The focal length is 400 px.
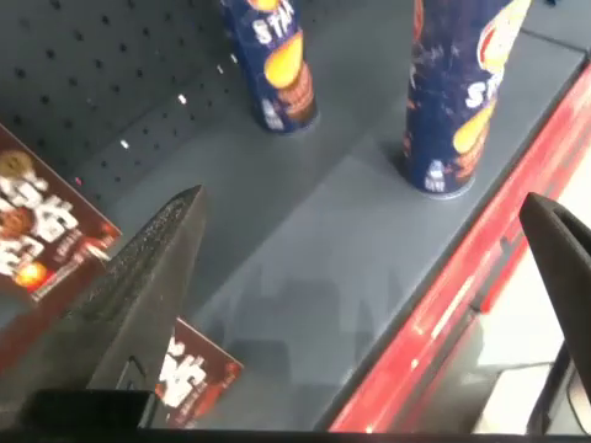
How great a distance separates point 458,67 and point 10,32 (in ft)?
0.97

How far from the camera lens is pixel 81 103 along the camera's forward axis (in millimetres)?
346

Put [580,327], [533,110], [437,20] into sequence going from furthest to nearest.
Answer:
[533,110] → [437,20] → [580,327]

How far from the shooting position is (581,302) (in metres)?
0.09

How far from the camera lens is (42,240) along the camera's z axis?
1.072 feet

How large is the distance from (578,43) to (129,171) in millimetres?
495

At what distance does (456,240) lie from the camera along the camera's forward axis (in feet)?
1.10

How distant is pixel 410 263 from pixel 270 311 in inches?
4.76

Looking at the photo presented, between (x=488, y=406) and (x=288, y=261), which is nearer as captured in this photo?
(x=288, y=261)

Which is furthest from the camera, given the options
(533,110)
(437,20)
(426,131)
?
(533,110)

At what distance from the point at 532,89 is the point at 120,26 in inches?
15.60

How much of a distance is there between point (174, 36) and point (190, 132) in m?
0.10

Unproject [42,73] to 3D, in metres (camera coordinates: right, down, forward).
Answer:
(-0.186, -0.109, 0.315)

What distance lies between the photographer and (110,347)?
70mm

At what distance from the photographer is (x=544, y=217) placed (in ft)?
0.35

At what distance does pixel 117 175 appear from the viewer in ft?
1.31

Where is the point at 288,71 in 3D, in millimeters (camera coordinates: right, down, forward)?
(-6, -129, 352)

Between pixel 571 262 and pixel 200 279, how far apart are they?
29.8 cm

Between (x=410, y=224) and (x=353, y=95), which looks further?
(x=353, y=95)

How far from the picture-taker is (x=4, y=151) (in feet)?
0.92

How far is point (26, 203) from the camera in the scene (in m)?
0.30

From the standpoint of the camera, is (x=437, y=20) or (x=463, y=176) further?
(x=463, y=176)

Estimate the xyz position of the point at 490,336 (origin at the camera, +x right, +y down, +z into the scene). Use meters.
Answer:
(0.544, 0.323, 1.079)
